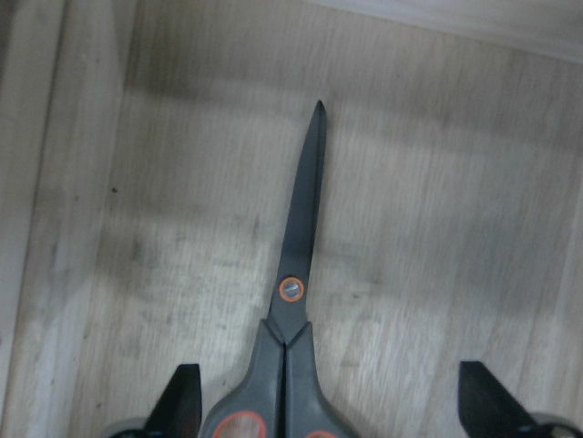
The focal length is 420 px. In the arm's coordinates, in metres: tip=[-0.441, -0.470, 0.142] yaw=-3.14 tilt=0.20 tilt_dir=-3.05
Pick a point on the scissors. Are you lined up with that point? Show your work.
Scissors: at (278, 394)
Going straight down, the gripper lands at: (311, 348)
Gap right in the picture ≈ -0.014 m
Gap up in the picture ≈ -0.020 m
Picture right, in the arm's axes = (cos(yaw), sin(yaw)) = (cos(-3.14), sin(-3.14)) = (-1.000, -0.002)
Picture up, in the arm's axes = (-sin(yaw), cos(yaw)) = (0.002, -1.000)
Move = gap right × picture right + gap up × picture up = -0.014 × (-1.000, -0.002) + (-0.020) × (0.002, -1.000) = (0.014, 0.020) m
Goal = tip + move = (-0.441, -0.470) + (0.014, 0.020) = (-0.427, -0.450) m
Distance to move = √(0.014² + 0.020²) = 0.024 m
Lined up (within 0.02 m)? 0.024 ≥ 0.02, so no
